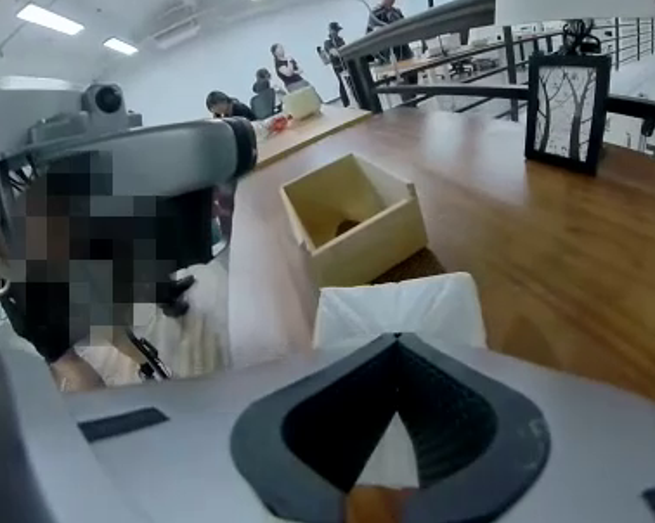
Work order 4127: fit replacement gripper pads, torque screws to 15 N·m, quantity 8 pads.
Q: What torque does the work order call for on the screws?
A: 15 N·m
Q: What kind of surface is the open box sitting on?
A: It's on a brown wood-grain tabletop.
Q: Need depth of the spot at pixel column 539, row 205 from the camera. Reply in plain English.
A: The distance from the camera to the spot at pixel column 539, row 205 is 21.7 centimetres.
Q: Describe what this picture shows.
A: A wrist or gripper camera looks over a wooden table with an open wooden box, a white item in front of it and a black-framed picture, with robot hardware at left and several people in the background.
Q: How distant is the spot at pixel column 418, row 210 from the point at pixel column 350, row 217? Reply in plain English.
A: The Euclidean distance from the point at pixel column 350, row 217 to the spot at pixel column 418, row 210 measures 13.6 centimetres.
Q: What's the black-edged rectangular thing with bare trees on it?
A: It's a framed picture of bare trees.
